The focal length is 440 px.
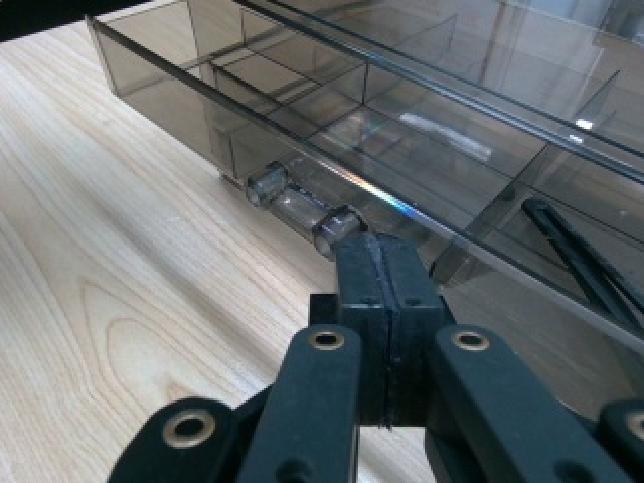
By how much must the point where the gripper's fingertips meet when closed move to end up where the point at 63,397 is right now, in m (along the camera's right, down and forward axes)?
(-0.111, 0.053, 0.057)

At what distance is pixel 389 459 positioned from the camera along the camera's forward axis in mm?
154

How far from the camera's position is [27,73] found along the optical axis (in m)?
0.333

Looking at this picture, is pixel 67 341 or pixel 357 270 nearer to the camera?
pixel 357 270

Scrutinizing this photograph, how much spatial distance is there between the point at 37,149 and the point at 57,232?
7.9cm

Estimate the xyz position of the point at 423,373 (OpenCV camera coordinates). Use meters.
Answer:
(0.018, 0.023, 0.077)

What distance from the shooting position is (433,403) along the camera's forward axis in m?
0.074

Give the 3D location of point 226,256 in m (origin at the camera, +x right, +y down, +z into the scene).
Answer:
(-0.047, 0.007, 0.215)

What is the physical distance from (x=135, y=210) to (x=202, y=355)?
98mm

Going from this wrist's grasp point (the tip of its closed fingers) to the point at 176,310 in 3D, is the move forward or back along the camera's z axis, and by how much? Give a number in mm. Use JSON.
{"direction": "forward", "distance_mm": 83}

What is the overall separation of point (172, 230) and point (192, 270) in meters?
0.030

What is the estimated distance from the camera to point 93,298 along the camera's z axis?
7.82 inches

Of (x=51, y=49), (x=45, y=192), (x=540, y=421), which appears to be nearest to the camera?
(x=540, y=421)

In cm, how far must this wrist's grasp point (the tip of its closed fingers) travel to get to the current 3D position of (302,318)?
8.7

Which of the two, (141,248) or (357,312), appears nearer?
(357,312)

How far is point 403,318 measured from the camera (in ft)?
0.249

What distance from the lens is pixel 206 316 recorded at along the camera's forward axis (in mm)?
193

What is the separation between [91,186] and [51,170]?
1.22 inches

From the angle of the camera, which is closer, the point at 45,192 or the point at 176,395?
the point at 176,395

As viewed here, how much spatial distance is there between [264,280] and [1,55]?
0.317 metres

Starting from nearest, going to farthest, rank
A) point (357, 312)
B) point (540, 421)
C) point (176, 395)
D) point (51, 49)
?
point (540, 421)
point (357, 312)
point (176, 395)
point (51, 49)

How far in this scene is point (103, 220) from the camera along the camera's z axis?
9.10 inches

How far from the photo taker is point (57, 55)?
0.353m

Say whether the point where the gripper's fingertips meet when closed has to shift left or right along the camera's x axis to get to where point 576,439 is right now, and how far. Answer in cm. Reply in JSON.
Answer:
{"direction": "right", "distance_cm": 1.8}

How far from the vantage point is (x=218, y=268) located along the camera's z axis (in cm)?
21.0

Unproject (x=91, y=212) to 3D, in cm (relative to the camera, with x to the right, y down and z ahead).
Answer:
(-12.2, -1.6, 23.5)

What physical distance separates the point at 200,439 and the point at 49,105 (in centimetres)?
32.6
